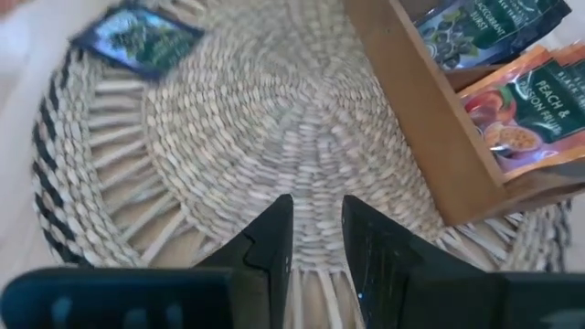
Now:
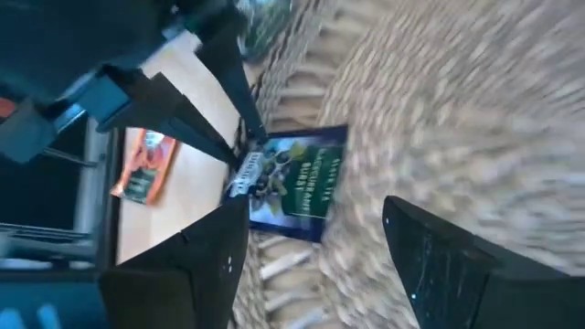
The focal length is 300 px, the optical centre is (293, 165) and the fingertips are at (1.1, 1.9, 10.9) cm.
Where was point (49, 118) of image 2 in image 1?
out of view
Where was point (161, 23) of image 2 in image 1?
out of view
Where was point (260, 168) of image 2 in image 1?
[129, 26]
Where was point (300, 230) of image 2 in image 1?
[142, 70]
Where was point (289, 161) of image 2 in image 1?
[155, 33]
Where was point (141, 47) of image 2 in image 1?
out of view
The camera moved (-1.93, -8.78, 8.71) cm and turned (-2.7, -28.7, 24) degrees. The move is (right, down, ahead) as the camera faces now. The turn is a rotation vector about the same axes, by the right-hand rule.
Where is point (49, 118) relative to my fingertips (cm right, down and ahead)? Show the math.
Match in image 1: out of view, so can't triangulate
Depth by eye ≈ 14.5 cm
Right of the camera ≈ -12.0 cm
Down from the camera ≈ -2.3 cm
From the fingertips = (right, down, depth) − fingertips = (-12.0, -2.3, 14.5) − (1.1, 1.9, 10.9) = (-13.1, -4.2, 3.6) cm
Between the fingers? no
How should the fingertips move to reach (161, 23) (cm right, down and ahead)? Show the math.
Match in image 1: out of view, so can't triangulate
Depth by eye ≈ 14.0 cm
Right of the camera = (x − centre x) × depth ÷ focal length = (161 − 293) × 14.0 ÷ 300 = -6.2 cm
Down from the camera = (y − centre y) × depth ÷ focal length = (23 − 165) × 14.0 ÷ 300 = -6.6 cm
From the fingertips = (right, down, depth) − fingertips = (-6.2, -6.6, 14.0) − (1.1, 1.9, 10.9) = (-7.3, -8.5, 3.1) cm
Between the fingers? no
